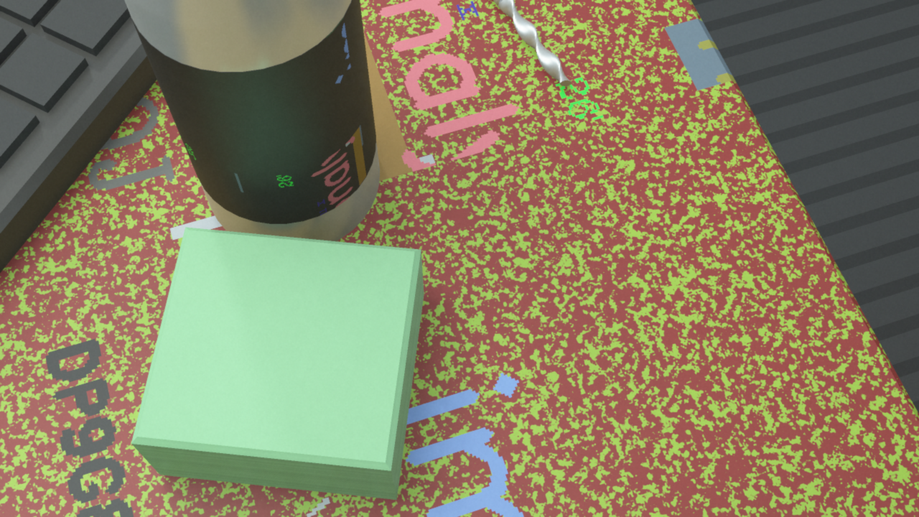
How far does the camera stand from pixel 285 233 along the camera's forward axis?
246 millimetres

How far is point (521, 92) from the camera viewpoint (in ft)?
0.906

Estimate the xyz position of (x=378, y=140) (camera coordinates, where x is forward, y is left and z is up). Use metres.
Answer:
(0.270, 0.021, 0.030)

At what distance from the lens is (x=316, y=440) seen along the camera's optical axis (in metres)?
0.209

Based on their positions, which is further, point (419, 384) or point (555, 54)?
point (555, 54)

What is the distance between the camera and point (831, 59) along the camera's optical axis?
3.490 ft

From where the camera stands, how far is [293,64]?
0.636 feet

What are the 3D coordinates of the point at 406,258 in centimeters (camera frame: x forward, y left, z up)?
(22.7, 1.1, 0.0)

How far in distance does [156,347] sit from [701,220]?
0.427 feet

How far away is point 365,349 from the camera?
21.7cm

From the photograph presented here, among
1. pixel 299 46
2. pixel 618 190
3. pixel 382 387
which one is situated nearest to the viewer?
pixel 299 46

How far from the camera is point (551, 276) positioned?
253 mm

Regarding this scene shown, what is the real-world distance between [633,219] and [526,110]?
0.040m

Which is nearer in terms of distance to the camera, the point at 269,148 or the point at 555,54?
the point at 269,148

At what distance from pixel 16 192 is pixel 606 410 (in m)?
0.143

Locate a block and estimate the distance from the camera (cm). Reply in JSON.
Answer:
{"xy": [284, 363], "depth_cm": 21.6}

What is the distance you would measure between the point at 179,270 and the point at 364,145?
48mm

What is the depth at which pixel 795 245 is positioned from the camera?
0.842ft
